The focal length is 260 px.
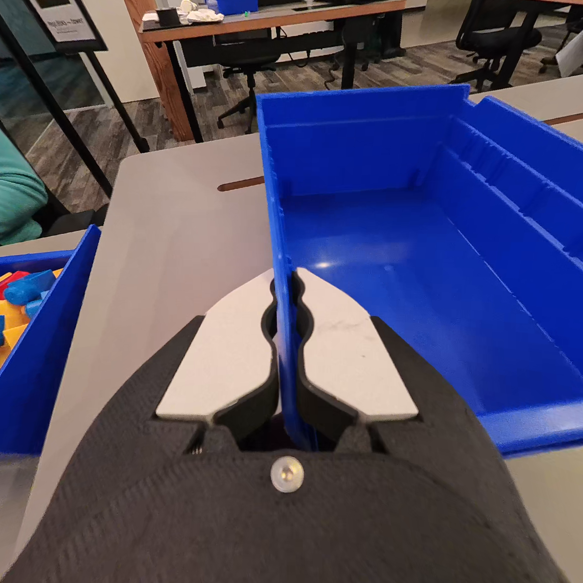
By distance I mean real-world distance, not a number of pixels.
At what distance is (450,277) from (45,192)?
90.6cm

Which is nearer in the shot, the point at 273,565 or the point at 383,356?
the point at 273,565

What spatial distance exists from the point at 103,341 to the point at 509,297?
1.145 feet

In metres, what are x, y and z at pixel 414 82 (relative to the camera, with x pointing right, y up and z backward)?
(1.411, 2.391, -3.016)

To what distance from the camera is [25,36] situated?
356.7 cm

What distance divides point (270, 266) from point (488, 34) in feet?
11.013

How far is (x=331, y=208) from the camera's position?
0.301m

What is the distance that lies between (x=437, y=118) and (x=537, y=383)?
0.255 m

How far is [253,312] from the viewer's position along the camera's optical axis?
0.312 ft

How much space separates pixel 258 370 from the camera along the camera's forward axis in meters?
0.074

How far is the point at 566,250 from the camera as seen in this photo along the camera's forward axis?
18.1cm

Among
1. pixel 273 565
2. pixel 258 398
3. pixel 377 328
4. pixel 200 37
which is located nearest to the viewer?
pixel 273 565

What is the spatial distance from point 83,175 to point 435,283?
2.721 metres

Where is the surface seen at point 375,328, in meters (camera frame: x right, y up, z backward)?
(0.028, -0.012, -0.089)

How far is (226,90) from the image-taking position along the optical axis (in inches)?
126.66

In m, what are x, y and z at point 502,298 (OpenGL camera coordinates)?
(0.174, -0.006, -0.217)

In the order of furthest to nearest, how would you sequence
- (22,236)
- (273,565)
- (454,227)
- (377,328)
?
1. (22,236)
2. (454,227)
3. (377,328)
4. (273,565)

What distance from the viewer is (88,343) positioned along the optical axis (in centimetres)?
23.3

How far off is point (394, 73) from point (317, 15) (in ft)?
9.192

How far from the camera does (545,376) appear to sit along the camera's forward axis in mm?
178

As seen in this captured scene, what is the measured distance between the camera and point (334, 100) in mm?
250

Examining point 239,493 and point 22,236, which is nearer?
point 239,493

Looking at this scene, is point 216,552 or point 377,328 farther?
point 377,328
